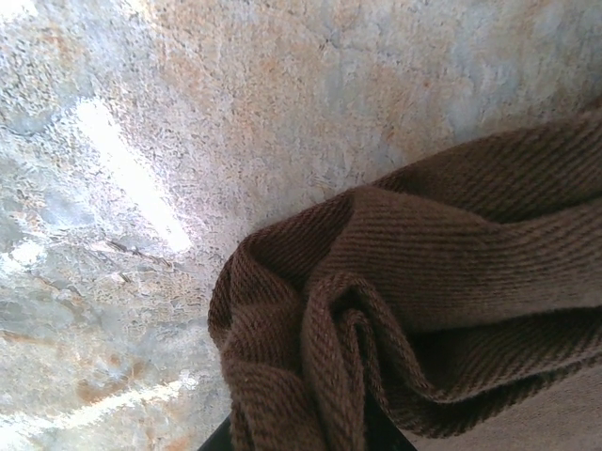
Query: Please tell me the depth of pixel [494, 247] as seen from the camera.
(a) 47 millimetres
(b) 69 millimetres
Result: b
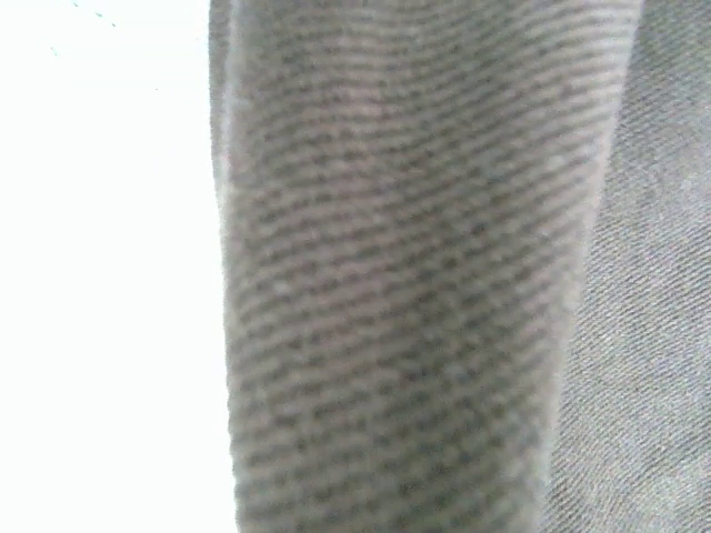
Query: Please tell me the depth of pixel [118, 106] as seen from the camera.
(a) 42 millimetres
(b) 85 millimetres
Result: b
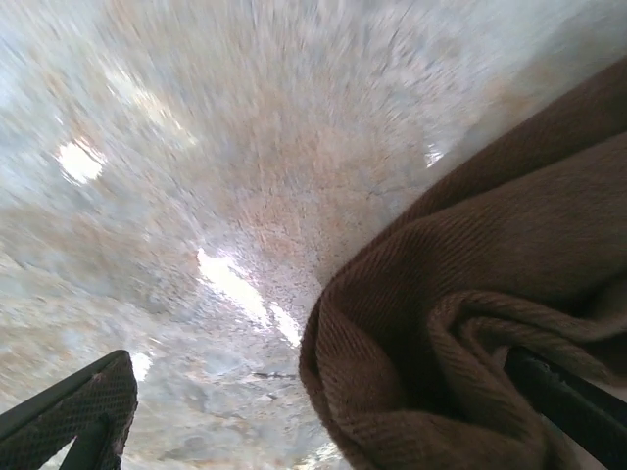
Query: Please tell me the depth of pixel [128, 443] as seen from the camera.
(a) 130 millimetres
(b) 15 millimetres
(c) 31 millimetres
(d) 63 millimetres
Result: a
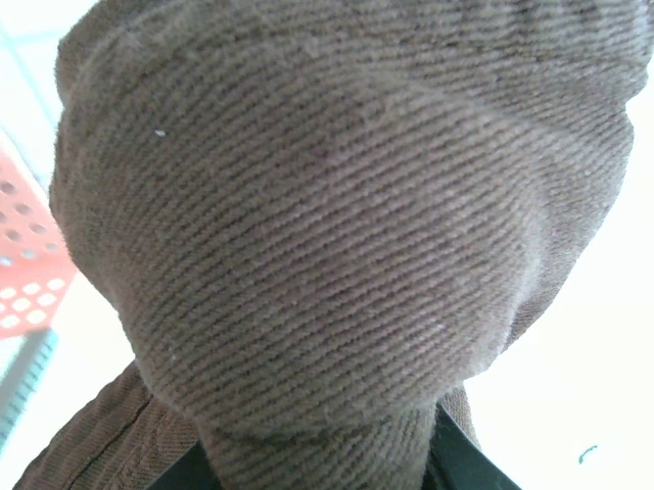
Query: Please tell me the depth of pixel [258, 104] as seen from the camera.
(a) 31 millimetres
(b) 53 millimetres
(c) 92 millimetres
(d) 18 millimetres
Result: b
